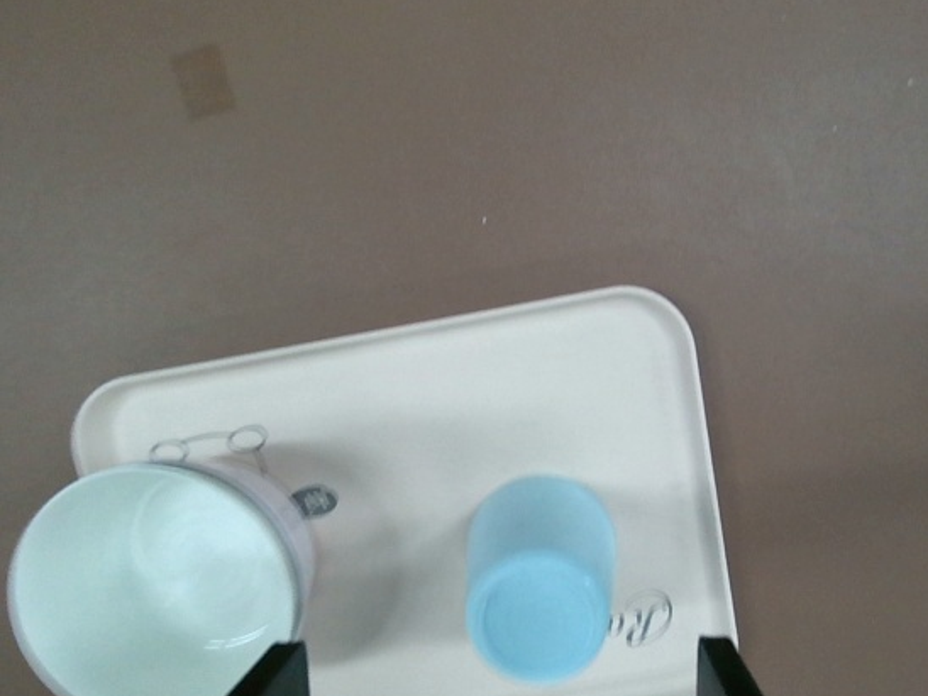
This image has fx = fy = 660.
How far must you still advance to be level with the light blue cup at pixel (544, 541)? 10.1 cm
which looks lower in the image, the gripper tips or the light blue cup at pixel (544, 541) the gripper tips
